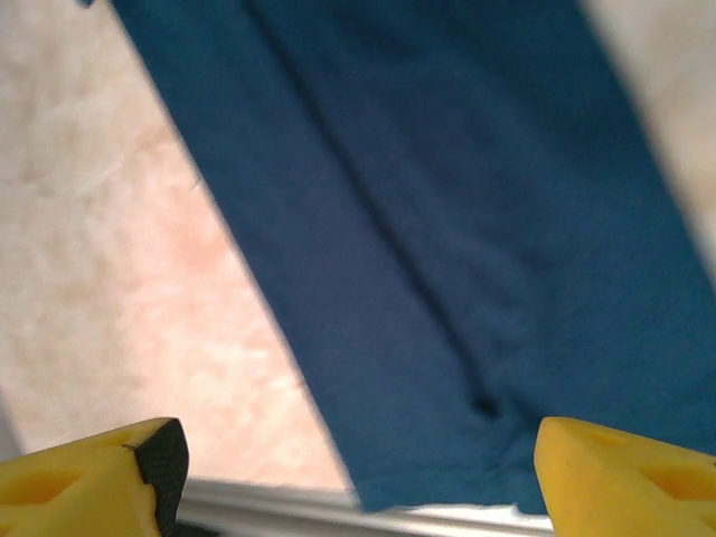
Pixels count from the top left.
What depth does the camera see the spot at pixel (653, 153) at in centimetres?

16.8 cm.

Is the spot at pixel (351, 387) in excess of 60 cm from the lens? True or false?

false

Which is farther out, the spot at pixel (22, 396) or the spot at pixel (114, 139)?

I think the spot at pixel (22, 396).

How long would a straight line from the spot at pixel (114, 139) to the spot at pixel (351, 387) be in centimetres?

The distance is about 25.0 cm.

